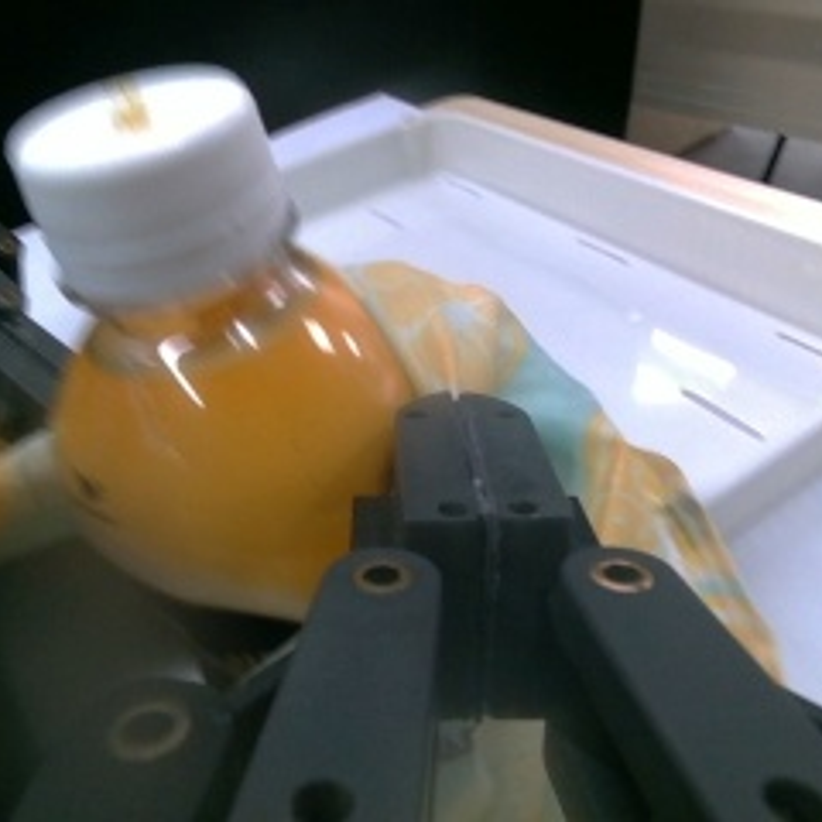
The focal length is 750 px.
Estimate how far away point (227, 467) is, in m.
0.09
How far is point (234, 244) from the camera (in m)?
0.08
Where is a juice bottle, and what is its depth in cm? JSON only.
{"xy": [238, 388], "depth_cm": 8.5}
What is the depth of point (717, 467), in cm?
24.8
